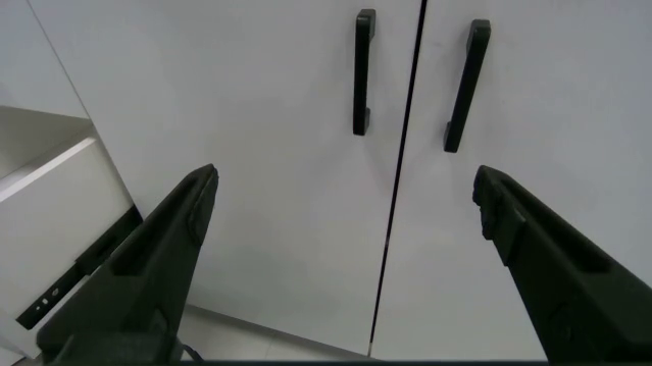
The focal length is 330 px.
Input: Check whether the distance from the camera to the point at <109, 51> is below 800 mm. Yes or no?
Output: yes
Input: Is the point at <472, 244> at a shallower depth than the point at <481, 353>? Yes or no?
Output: yes
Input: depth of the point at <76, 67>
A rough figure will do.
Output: 369 mm
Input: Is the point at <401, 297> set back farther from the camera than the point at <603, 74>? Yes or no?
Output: yes
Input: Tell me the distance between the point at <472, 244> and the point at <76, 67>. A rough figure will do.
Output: 494 mm
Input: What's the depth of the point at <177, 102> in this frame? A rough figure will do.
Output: 360 mm
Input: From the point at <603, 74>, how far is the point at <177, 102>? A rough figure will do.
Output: 385 mm
